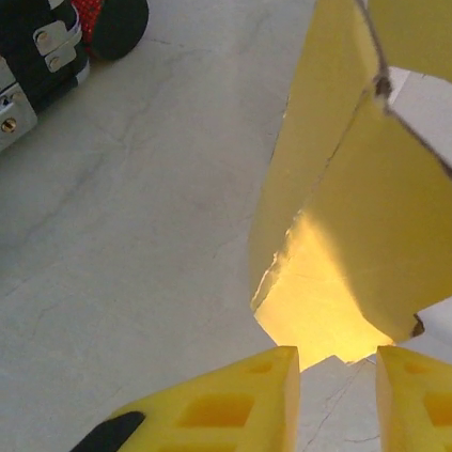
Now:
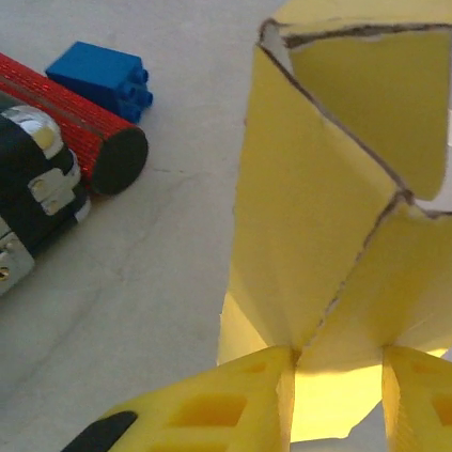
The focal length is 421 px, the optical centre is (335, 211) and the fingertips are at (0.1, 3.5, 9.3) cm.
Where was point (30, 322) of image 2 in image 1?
[36, 177]
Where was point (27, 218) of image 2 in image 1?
[30, 71]
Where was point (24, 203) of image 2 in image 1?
[28, 54]
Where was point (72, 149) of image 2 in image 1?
[73, 2]
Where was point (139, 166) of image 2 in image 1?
[139, 33]
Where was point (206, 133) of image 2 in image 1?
[206, 7]
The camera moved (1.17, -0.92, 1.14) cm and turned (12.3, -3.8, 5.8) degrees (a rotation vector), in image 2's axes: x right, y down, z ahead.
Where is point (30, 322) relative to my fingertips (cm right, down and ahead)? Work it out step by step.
In image 1: (36, 177)
Lens distortion: small
Corrected for the turn = (36, 177) rotated by (-12.3, 3.8, -5.8) degrees = (75, 295)
Disparity in x = 75 - 30 = 45 px
Pixels from centre = 75 - 335 = -260 px
Depth = (focal length × move right - pixels from centre × move ahead) / disparity = (421 × 1.17 - (-260) × 1.14) / 45 = (492.57 - (-296.4)) / 45 = 788.97 / 45 = 17.5 cm
Right of the camera ≈ -12.9 cm
Down from the camera ≈ 4.7 cm
Offset = (right, down, depth) - fingertips = (-12.9, 4.7, 17.5) - (0.1, 3.5, 9.3) = (-13.0, 1.2, 8.2) cm
Between the fingers? no
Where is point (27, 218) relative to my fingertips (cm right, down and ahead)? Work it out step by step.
In image 1: (30, 71)
Lens distortion: small
Corrected for the turn = (30, 71) rotated by (-12.3, 3.8, -5.8) degrees = (74, 197)
Disparity in x = 74 - 27 = 47 px
Pixels from centre = 74 - 335 = -261 px
Depth = (focal length × move right - pixels from centre × move ahead) / disparity = (421 × 1.17 - (-261) × 1.14) / 47 = (492.57 - (-297.54)) / 47 = 790.11 / 47 = 16.8 cm
Right of the camera ≈ -12.5 cm
Down from the camera ≈ 0.3 cm
Offset = (right, down, depth) - fingertips = (-12.5, 0.3, 16.8) - (0.1, 3.5, 9.3) = (-12.6, -3.2, 7.5) cm
Between the fingers? no
